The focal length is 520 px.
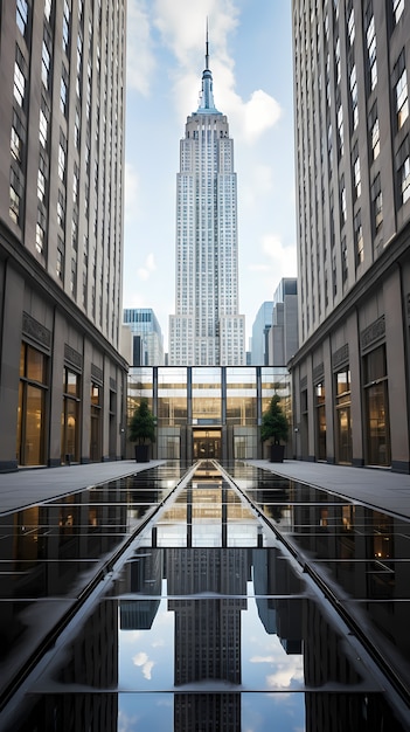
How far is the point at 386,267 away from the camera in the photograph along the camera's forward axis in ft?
80.3

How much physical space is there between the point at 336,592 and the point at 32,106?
95.7 feet

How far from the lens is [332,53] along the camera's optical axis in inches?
1494

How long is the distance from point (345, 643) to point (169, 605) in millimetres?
1362

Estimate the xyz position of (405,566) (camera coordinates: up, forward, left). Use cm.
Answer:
(-190, 491, -190)

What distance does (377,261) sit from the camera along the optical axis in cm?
2548

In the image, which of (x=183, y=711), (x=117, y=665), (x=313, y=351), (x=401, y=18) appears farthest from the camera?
(x=313, y=351)

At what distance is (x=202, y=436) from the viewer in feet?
202

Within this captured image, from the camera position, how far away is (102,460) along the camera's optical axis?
44125 millimetres

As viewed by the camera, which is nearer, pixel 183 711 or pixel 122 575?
pixel 183 711

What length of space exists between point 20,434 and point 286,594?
23870 millimetres

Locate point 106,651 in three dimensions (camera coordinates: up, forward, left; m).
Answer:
(-1.59, 2.88, 0.55)

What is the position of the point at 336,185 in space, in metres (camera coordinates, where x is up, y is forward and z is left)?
(12.67, 36.41, -9.27)

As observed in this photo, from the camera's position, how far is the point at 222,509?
379 inches

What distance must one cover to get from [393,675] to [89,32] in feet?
159

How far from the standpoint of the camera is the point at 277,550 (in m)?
5.78

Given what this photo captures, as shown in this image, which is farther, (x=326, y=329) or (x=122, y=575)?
(x=326, y=329)

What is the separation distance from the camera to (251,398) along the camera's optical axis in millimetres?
61281

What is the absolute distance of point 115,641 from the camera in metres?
3.06

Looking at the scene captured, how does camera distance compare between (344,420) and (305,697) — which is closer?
(305,697)

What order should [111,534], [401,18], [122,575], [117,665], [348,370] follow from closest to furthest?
[117,665]
[122,575]
[111,534]
[401,18]
[348,370]

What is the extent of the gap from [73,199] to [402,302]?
23.5 m

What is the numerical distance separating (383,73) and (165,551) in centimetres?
2769
